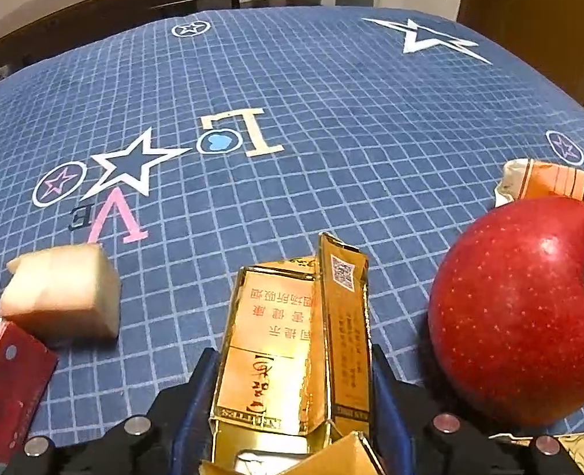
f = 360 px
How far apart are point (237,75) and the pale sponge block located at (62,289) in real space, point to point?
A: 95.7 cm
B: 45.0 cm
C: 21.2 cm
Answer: C: 21.2 cm
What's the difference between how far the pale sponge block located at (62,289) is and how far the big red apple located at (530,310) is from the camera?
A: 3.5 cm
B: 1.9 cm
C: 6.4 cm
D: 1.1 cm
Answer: A: 3.5 cm
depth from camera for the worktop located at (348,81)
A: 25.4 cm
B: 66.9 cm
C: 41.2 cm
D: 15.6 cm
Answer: A: 25.4 cm
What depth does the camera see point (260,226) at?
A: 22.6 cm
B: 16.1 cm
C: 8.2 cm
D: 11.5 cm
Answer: B: 16.1 cm
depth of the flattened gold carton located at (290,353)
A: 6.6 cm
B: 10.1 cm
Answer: B: 10.1 cm
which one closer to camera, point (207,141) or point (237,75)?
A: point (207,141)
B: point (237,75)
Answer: A: point (207,141)
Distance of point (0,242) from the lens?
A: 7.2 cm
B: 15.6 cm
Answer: B: 15.6 cm
